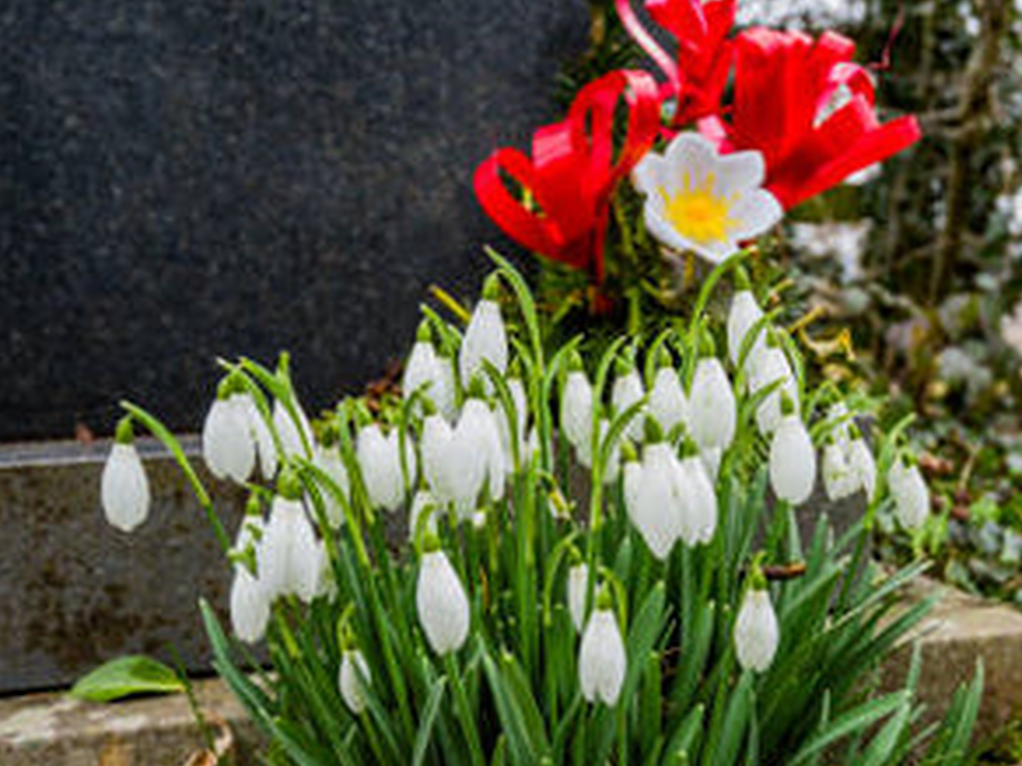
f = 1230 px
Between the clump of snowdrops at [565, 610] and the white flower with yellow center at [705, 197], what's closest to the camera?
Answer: The clump of snowdrops.
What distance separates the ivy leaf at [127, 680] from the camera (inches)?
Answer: 16.6 in.
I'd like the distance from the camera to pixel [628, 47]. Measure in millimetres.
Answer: 539 mm.
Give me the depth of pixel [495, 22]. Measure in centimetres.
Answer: 55.3 cm.
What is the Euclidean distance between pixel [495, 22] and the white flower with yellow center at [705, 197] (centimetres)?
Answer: 23.1 cm.
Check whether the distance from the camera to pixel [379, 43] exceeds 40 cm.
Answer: Yes.
